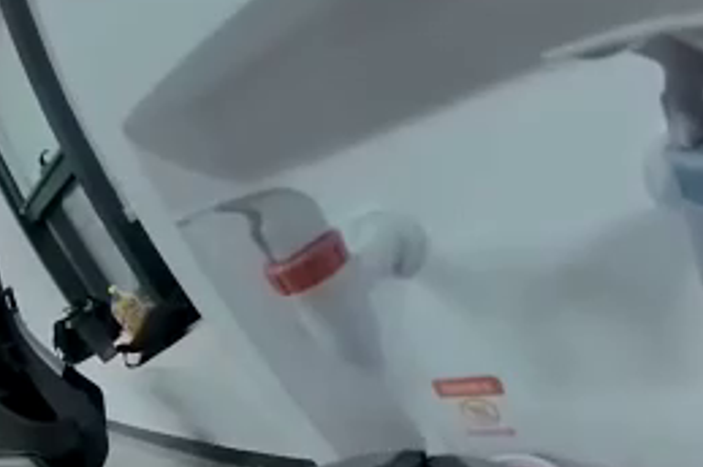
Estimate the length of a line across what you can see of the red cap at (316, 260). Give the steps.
Physical span ≈ 2.3 cm
Opposite edges: (273, 284), (345, 246)
Span in pixels = sqrt((345 - 273)^2 + (284 - 246)^2) = 81 px
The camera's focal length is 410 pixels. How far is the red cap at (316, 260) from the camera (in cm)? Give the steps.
Distance from the camera = focal length * physical span / span in pixels = 410 * 2.3 / 81 = 11.6 cm
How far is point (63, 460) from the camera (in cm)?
59.6
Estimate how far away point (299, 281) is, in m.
0.111
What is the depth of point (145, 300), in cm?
131.4
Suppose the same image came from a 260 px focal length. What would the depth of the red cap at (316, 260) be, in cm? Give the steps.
Distance from the camera = focal length * physical span / span in pixels = 260 * 2.3 / 81 = 7.4 cm
